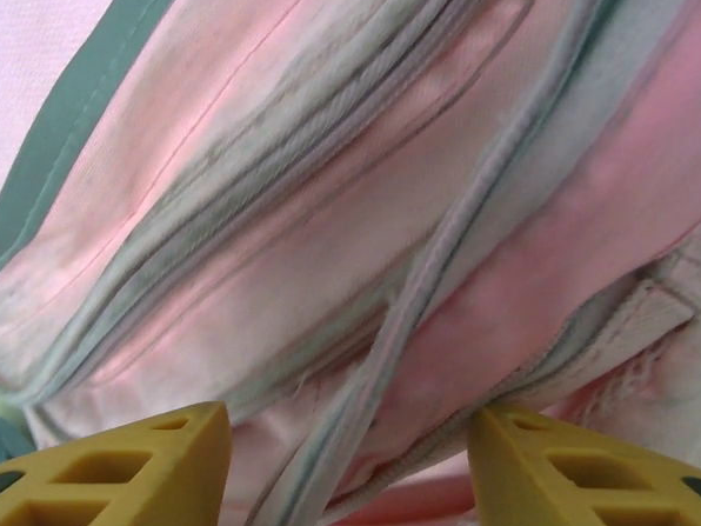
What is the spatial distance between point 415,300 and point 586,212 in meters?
0.032

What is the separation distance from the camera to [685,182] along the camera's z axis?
0.069m

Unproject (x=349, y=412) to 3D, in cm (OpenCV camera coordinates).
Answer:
(0.0, 2.9, 8.8)

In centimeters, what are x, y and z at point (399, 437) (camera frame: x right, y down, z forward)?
(1.0, 3.5, 9.2)

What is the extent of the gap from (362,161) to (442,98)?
0.019 meters

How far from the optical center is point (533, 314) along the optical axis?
0.261 feet

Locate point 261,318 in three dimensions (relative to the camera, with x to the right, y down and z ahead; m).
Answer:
(-0.021, 0.013, 0.107)

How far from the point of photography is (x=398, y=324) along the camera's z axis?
8.4cm

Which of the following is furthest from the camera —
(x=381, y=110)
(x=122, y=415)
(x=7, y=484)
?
(x=122, y=415)

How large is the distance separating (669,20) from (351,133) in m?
0.053

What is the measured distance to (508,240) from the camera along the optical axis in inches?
3.07

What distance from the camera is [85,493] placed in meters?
0.061

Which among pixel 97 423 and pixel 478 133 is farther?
pixel 97 423

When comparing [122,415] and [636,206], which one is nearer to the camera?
[636,206]

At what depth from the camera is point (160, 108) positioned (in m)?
0.118

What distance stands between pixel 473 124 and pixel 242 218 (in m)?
0.054

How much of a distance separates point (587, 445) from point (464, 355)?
0.94 inches

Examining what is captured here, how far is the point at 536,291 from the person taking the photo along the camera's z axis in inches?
3.09

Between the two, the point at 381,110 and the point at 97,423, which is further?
the point at 97,423

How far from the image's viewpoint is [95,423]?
0.142 m

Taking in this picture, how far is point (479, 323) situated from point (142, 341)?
0.092 meters

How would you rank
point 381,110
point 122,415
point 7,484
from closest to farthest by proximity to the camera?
point 7,484 → point 381,110 → point 122,415

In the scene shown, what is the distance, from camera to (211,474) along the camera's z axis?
0.084 m
